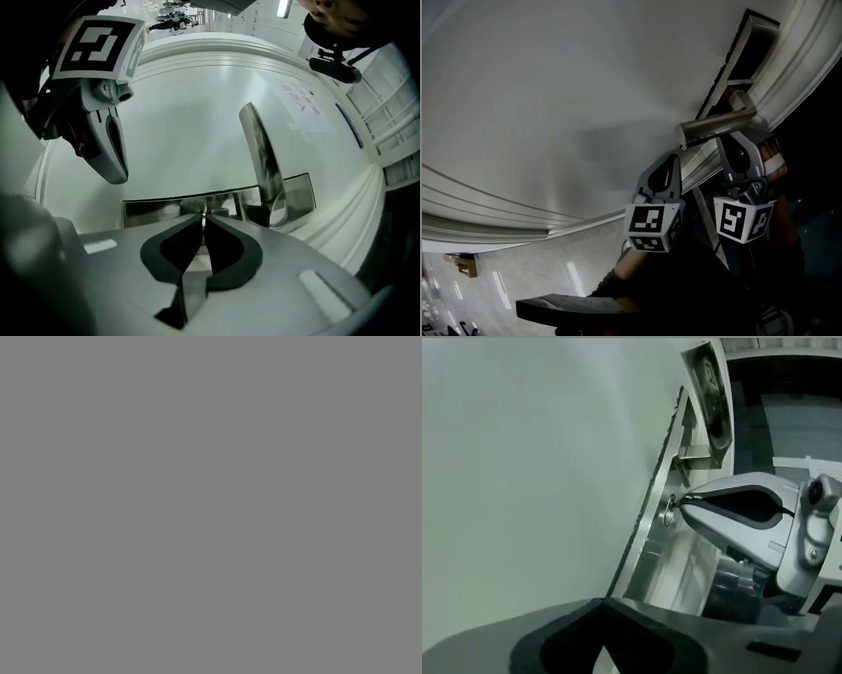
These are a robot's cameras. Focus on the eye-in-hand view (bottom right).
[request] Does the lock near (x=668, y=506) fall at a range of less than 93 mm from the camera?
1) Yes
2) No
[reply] 2
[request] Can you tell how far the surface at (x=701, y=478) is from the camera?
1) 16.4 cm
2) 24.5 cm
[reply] 2
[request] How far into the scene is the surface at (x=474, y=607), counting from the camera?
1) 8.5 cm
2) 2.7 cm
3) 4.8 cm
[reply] 3
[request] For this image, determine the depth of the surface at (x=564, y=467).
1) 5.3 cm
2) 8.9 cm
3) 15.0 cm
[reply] 2
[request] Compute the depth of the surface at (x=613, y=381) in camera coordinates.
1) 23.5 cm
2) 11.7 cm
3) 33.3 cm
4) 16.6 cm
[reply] 2
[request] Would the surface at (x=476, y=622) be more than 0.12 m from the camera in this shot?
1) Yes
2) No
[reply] 2
